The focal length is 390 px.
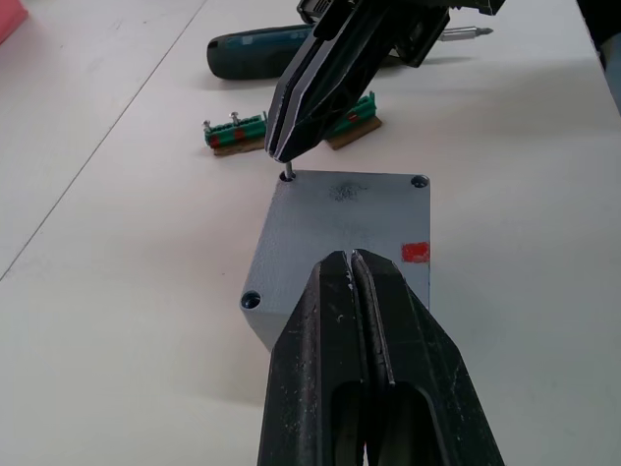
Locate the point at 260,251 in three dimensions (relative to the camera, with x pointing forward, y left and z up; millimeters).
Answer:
(158, 20, -7)

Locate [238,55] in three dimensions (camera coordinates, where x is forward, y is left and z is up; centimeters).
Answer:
(31.7, 6.0, 14.6)

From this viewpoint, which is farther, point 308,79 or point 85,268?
point 85,268

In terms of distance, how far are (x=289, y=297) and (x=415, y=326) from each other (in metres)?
0.082

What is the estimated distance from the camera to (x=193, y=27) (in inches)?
16.47

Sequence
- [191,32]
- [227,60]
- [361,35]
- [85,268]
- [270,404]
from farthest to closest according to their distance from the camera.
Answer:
[191,32] > [227,60] > [85,268] > [361,35] > [270,404]

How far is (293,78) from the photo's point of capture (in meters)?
0.167

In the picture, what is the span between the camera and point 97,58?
398 mm

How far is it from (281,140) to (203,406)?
0.425 ft

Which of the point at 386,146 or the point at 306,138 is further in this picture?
the point at 386,146

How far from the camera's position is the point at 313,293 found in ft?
0.246

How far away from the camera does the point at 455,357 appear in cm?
6.2

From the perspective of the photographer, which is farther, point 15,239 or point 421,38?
point 15,239

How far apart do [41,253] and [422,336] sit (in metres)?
0.280

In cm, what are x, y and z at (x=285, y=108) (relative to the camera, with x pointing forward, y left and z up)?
(17.1, 1.1, 5.5)

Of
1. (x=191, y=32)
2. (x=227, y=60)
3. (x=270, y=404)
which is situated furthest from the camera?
(x=191, y=32)

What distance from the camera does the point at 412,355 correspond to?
6.0 centimetres

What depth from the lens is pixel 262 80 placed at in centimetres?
33.6

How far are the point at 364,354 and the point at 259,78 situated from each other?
0.314 metres

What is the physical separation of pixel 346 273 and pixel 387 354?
22 mm

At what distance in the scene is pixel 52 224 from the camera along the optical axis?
0.272 metres

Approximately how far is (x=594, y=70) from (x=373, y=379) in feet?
1.159

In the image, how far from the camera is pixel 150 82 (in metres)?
0.357
